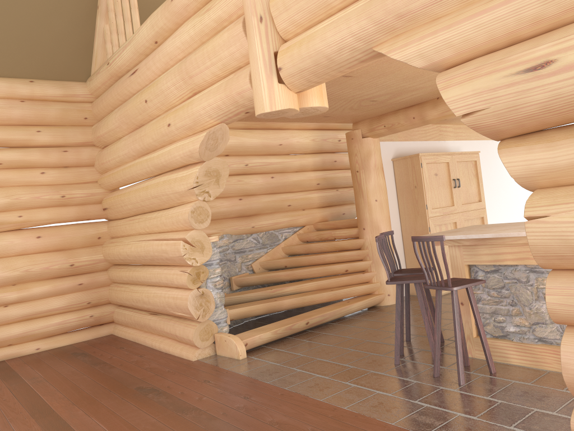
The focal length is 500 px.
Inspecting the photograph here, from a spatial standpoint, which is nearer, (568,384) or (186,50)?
(568,384)

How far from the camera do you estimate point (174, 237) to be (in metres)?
6.46

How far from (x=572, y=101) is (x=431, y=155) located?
20.0 feet

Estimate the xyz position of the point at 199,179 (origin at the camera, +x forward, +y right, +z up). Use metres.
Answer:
(6.00, -1.06, 0.44)

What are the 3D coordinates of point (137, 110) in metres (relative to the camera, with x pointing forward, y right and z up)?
(6.94, -2.09, 1.47)

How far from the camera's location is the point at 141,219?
7505 millimetres

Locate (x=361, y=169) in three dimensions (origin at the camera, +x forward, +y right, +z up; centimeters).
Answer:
(818, 123, 76)

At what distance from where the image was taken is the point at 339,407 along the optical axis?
419 cm

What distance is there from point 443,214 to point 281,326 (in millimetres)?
3686

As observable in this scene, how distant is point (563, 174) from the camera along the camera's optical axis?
8.80 ft

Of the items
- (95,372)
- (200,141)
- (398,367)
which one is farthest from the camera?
(95,372)

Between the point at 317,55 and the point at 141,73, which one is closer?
the point at 317,55

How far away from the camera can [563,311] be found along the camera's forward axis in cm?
265

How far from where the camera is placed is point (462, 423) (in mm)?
3615

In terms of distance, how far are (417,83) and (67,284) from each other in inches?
248

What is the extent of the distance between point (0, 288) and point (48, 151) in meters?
2.28

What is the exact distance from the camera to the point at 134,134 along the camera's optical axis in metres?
7.08

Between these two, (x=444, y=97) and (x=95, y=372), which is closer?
(x=444, y=97)

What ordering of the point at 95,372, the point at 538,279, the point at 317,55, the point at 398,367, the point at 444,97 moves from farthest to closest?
the point at 95,372, the point at 398,367, the point at 538,279, the point at 317,55, the point at 444,97

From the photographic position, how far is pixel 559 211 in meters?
2.59

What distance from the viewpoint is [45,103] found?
8194 millimetres

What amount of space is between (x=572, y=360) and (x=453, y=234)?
2432mm

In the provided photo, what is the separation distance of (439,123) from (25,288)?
7.83 m
